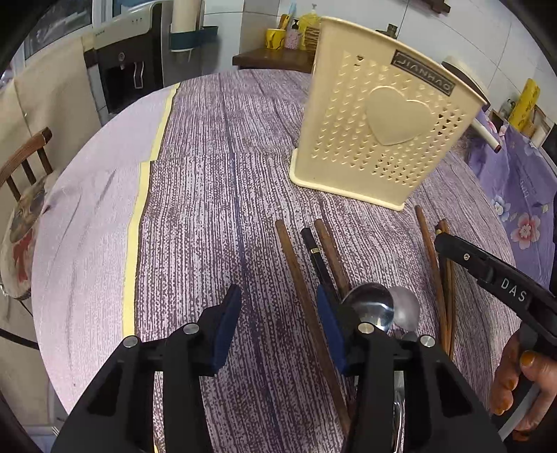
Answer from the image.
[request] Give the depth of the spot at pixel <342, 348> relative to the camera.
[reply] 6.9 cm.
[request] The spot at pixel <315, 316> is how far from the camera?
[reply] 14.0 cm.
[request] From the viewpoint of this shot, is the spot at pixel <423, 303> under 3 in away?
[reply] Nope.
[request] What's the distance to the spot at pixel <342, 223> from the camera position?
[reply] 18.6 cm.
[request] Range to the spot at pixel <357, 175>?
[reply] 18.3 cm.
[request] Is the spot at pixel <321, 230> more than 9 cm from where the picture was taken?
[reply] Yep.
